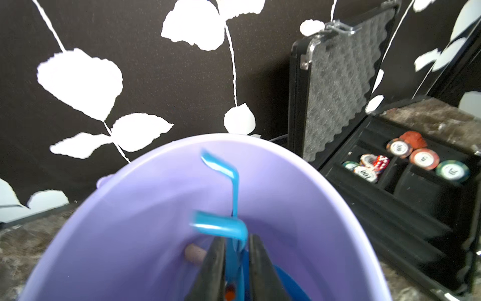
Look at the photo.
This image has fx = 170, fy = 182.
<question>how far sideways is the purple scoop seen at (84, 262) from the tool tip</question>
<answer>left: 112 mm</answer>
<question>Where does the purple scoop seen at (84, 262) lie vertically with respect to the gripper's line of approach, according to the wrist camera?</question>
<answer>down: 40 mm</answer>
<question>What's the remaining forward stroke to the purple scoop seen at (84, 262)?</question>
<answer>approximately 12 mm</answer>
